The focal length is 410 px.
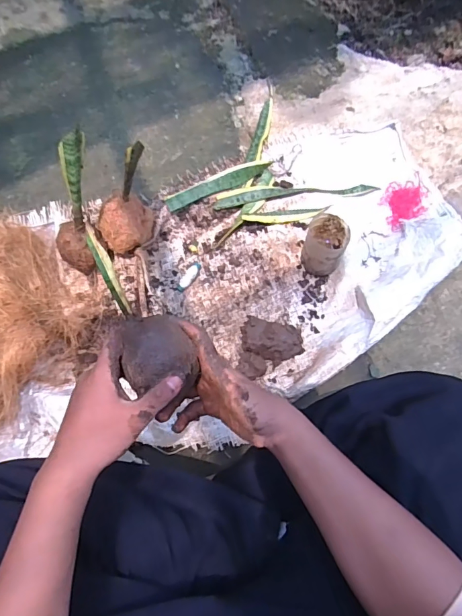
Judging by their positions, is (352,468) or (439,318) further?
(439,318)

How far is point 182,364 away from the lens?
38.9cm

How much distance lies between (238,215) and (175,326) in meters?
0.406

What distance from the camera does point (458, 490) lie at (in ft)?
1.344

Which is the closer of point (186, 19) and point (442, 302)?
point (442, 302)

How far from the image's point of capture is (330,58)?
0.879 meters

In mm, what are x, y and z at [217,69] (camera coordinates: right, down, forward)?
(-28, -514, 888)

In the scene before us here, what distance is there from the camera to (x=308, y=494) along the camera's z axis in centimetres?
39.3

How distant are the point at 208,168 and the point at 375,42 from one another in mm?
489

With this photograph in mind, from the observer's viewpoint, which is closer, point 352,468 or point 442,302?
point 352,468

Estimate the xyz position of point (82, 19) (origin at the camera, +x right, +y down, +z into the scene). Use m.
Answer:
(-0.342, -0.663, 0.948)

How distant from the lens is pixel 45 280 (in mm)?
701

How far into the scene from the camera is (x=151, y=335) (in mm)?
382

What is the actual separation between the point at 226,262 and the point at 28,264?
13.08 inches

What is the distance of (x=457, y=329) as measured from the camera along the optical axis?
0.700 meters

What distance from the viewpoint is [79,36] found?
3.041ft

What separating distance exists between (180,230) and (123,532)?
502mm

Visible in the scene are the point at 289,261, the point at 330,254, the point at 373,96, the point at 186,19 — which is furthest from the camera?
the point at 186,19

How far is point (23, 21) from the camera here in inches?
37.64

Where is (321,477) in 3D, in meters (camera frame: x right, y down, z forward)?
(0.084, 0.157, 0.383)

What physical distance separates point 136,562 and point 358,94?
0.887m

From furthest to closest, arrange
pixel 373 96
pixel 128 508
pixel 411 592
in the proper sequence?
pixel 373 96, pixel 128 508, pixel 411 592

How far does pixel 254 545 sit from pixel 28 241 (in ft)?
1.880
